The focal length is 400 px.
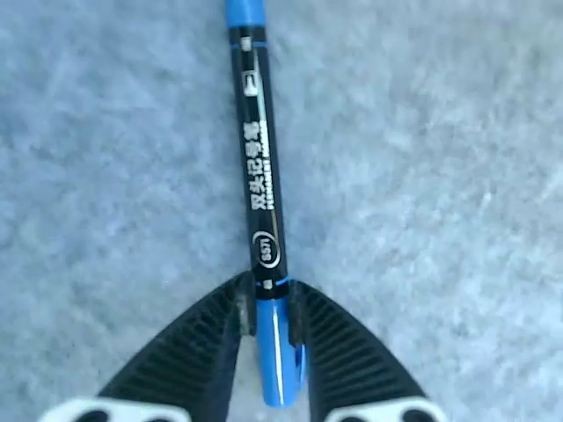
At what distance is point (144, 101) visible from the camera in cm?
11.1

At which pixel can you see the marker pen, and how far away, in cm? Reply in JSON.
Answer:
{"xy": [261, 194], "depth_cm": 11.1}

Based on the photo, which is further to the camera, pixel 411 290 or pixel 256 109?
pixel 411 290

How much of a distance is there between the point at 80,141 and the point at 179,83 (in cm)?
3.3

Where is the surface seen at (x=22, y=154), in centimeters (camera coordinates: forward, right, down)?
(11.4, -7.7, -1.6)

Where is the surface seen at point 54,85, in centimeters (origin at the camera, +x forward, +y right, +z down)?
(10.9, -6.6, -3.5)

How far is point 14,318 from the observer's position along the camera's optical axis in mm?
126

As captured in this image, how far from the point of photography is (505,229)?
0.12 metres

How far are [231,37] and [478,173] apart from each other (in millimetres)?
82

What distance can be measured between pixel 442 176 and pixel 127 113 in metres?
0.09

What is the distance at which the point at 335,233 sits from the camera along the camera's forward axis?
0.12 metres

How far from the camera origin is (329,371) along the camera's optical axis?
89mm

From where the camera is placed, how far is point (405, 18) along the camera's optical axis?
0.359 feet

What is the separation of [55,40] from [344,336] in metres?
0.11

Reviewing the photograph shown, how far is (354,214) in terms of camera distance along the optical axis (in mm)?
122

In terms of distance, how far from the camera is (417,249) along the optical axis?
12.6cm
